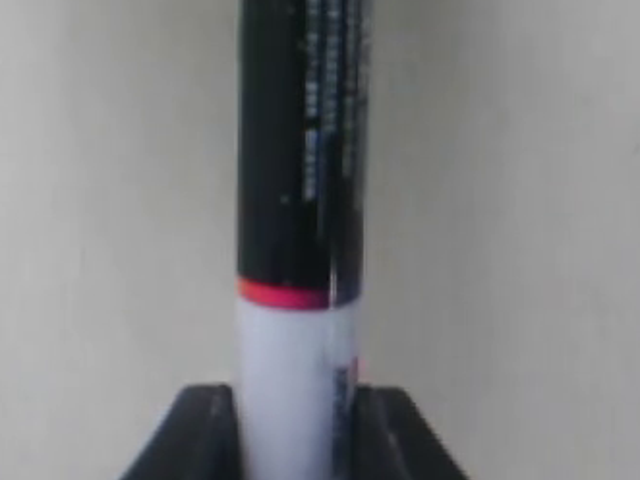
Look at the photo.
**closer to camera: point 480,227 or the marker at 300,169? Reply in plain English.**
It's the marker at 300,169.

**please estimate depth for point 70,242
Reply in plain English.**
The camera is 16.2 centimetres from point 70,242.

**What's the depth of point 552,391 in this frame? Reply in plain English.**
About 14.1 centimetres from the camera.

**Can you tell how far point 103,175 is from the camera? Reply in plain English.**
Its depth is about 15.7 centimetres.

